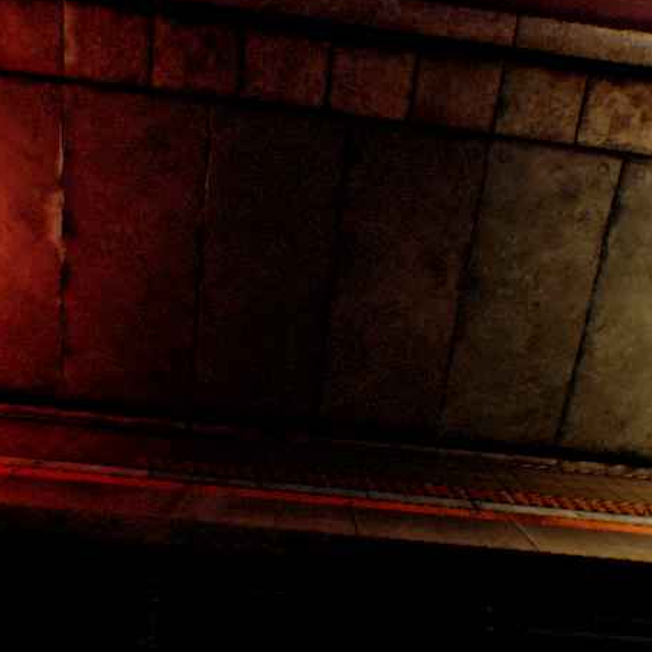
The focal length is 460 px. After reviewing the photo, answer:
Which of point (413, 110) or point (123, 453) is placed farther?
point (413, 110)

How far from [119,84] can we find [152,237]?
6.71ft

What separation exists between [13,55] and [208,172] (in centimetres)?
294

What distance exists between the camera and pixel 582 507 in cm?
613

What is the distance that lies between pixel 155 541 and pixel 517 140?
716 cm

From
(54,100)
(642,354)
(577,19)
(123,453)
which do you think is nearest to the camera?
(123,453)

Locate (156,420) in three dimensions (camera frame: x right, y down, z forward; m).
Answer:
(-2.68, 1.51, 7.06)

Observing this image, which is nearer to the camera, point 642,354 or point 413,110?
point 413,110

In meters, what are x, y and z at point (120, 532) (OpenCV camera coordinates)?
(-2.19, 2.21, 4.63)

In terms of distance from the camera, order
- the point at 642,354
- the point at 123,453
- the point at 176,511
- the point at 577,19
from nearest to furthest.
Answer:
the point at 176,511, the point at 123,453, the point at 577,19, the point at 642,354

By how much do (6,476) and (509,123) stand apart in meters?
8.02

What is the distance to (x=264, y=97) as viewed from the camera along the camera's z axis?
6759 millimetres

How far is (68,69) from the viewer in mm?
6553

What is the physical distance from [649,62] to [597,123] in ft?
2.96

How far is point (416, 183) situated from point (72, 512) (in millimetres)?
6155

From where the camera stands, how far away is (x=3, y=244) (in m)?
6.78

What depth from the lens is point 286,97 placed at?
22.2 ft

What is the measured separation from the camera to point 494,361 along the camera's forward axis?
743cm

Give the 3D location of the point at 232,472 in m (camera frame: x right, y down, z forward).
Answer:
(-1.23, 1.93, 5.84)

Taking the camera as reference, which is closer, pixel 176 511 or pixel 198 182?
pixel 176 511

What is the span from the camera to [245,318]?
711cm

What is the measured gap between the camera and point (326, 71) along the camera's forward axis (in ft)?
22.2

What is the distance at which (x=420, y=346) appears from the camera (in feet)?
24.1
